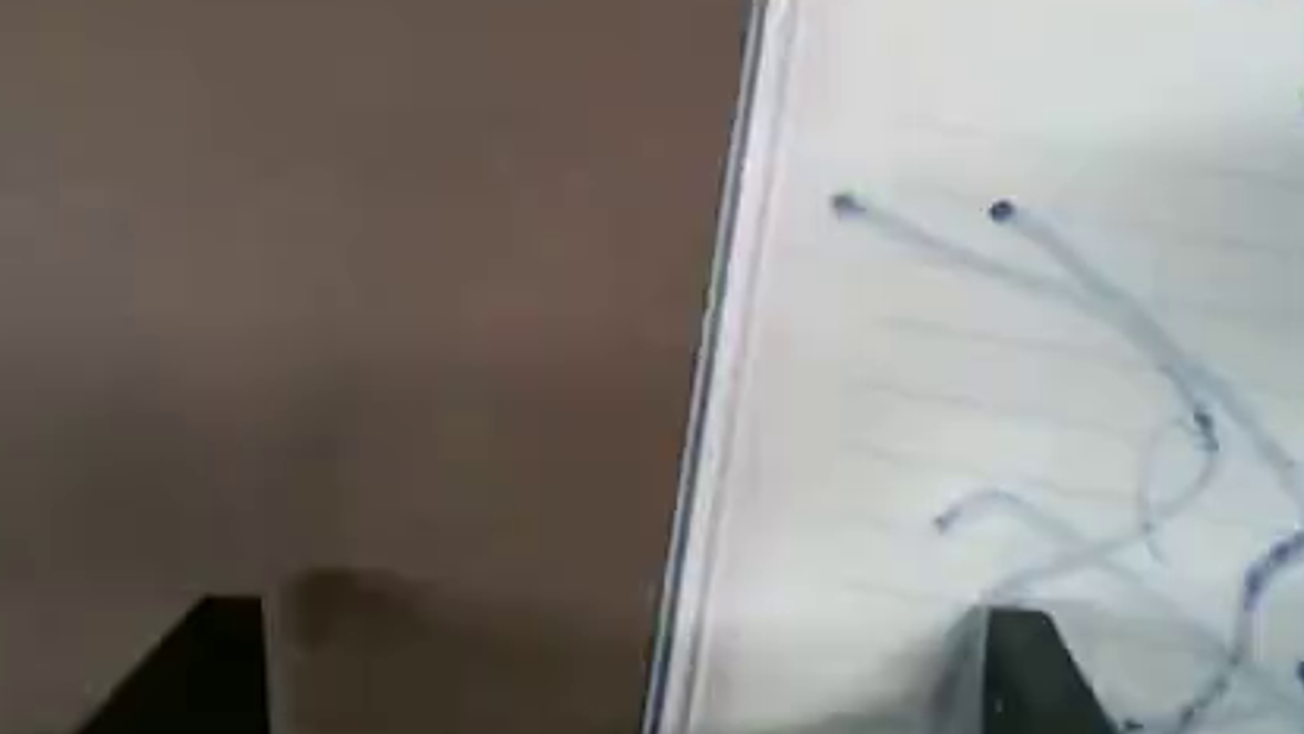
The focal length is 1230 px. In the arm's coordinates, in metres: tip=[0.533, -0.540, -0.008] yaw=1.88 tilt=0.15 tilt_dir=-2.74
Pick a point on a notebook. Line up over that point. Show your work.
Notebook: at (1239, 326)
Where the gripper would land: (630, 621)
Gap right in the picture: about 0.072 m
Gap up in the picture: about 0.038 m
Picture right, in the arm's axes = (cos(yaw), sin(yaw)) = (cos(1.88), sin(1.88)) = (-0.304, 0.953)
Picture up, in the arm's axes = (-sin(yaw), cos(yaw)) = (-0.953, -0.304)
Move = gap right * picture right + gap up * picture up = 0.072 * (-0.304, 0.953) + 0.038 * (-0.953, -0.304) = (-0.058, 0.057) m
Goal = tip + move = (0.533, -0.540) + (-0.058, 0.057) = (0.475, -0.483) m
Distance to move = sqrt((-0.058)^2 + 0.057^2) = 0.081 m
Already lined up (within 0.02 m)? 0.081 >= 0.02, so no
